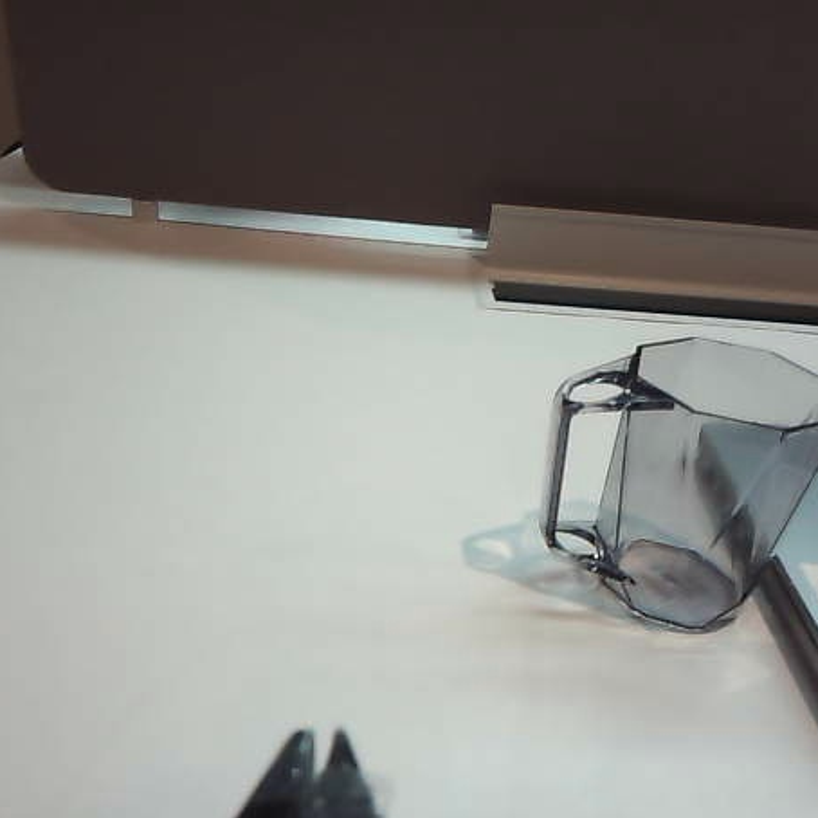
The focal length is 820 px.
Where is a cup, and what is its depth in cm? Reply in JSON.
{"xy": [728, 427], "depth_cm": 28.9}
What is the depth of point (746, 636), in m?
0.345
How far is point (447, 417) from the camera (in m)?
0.486
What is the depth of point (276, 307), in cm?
60.7
